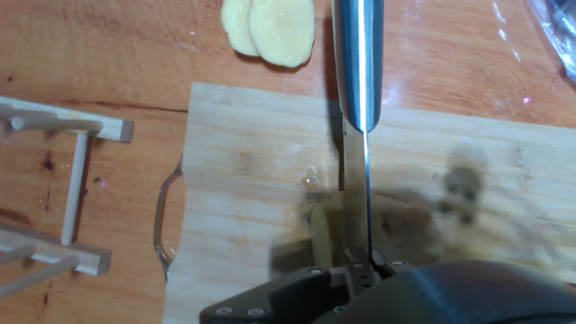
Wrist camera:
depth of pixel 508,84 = 0.341 meters.
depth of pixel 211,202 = 0.351 meters.
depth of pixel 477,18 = 0.341 meters.
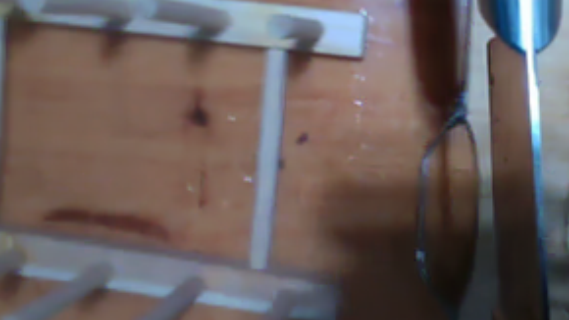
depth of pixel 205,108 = 0.423 meters.
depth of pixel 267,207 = 0.417 meters.
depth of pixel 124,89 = 0.429 meters.
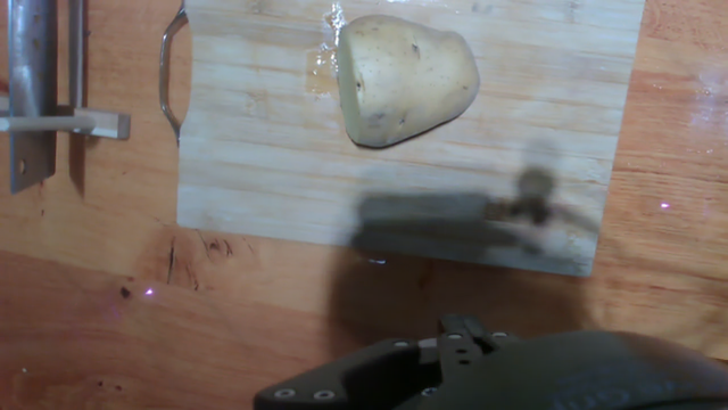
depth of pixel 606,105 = 0.385 meters.
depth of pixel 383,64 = 0.323 meters.
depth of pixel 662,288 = 0.424 meters.
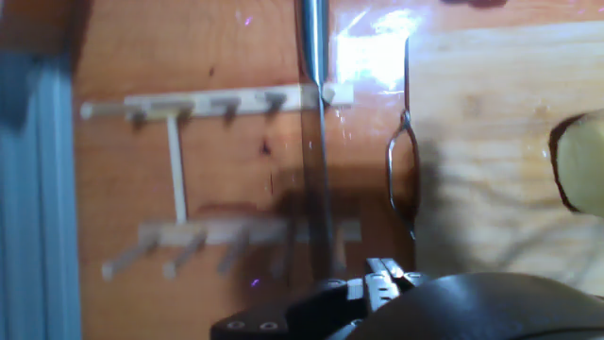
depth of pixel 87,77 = 0.415 meters.
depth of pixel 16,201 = 0.437 meters.
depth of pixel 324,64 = 0.300 meters.
